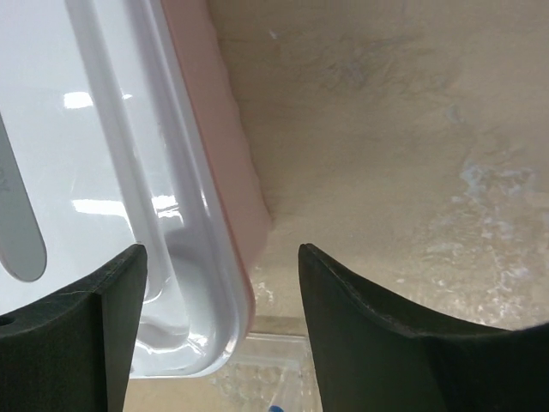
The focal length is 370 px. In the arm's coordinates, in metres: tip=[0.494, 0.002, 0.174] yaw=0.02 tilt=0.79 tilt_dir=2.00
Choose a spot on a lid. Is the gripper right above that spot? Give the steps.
Lid: at (22, 106)
Spot straight below the gripper: (233, 242)
Gap right in the picture ~ -0.102 m
Gap up in the picture ~ 0.059 m
Picture right, in the arm's axes = (cos(yaw), sin(yaw)) = (cos(0.02), sin(0.02)) = (1.000, 0.020)
Picture up, in the arm's axes = (-sin(yaw), cos(yaw)) = (-0.020, 1.000)
Move = gap right * picture right + gap up * picture up = -0.102 * (1.000, 0.020) + 0.059 * (-0.020, 1.000) = (-0.103, 0.057) m
Goal = tip + move = (0.494, 0.002) + (-0.103, 0.057) = (0.391, 0.059) m
Length of the move = sqrt((-0.103)**2 + 0.057**2) = 0.118 m
Lined up (within 0.02 m)? 0.118 >= 0.02, so no
